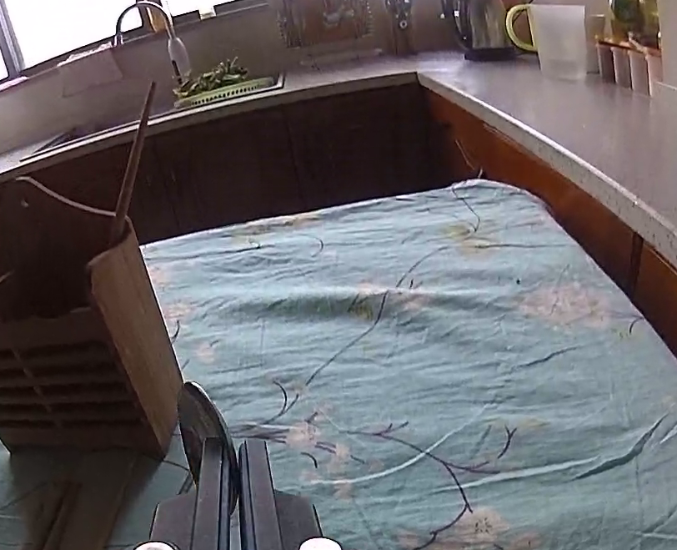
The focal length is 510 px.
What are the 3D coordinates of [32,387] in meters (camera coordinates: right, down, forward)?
(-0.184, 0.067, 0.265)

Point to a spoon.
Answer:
(204,423)

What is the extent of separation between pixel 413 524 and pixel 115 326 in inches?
7.24

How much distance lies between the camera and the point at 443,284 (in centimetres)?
41.4

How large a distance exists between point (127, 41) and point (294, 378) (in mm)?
1763

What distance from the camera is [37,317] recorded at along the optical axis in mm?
246

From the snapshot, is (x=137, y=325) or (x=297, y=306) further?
(x=297, y=306)

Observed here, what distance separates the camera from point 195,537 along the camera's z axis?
7.8 cm

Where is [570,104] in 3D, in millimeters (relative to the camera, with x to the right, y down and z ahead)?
(369, -262, 708)

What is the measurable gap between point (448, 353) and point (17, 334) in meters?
0.271

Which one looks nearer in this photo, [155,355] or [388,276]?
[155,355]

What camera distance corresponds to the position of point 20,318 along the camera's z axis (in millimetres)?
244

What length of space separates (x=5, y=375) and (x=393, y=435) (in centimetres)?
23.8

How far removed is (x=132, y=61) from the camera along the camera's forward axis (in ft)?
5.536

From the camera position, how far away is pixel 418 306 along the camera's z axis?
38.5cm

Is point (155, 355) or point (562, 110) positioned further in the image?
point (562, 110)

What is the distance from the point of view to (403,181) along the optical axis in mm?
1292

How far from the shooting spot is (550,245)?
1.453 ft
